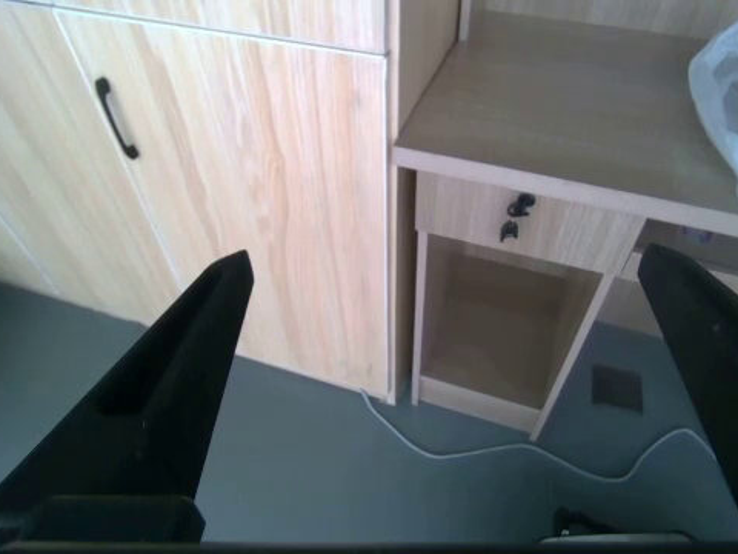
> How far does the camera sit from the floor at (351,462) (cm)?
97 centimetres
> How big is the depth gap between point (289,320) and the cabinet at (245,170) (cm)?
21 centimetres
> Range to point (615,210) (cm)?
55 centimetres
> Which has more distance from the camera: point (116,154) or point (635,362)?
Point (635,362)
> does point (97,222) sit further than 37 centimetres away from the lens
Yes
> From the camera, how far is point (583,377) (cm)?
106 centimetres
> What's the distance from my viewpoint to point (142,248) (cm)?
90 centimetres
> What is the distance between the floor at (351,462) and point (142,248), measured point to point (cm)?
54 centimetres
